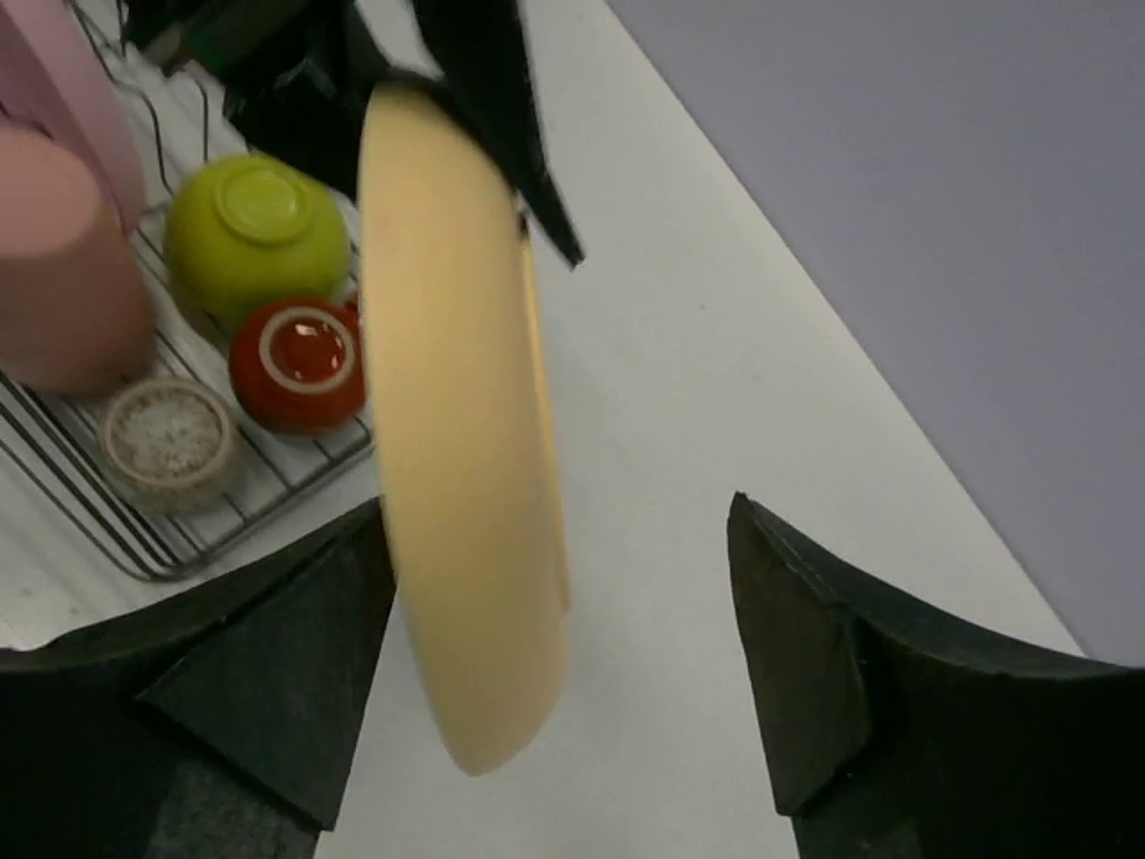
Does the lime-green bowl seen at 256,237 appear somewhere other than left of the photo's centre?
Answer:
No
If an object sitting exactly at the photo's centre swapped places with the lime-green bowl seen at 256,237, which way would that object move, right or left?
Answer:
Left
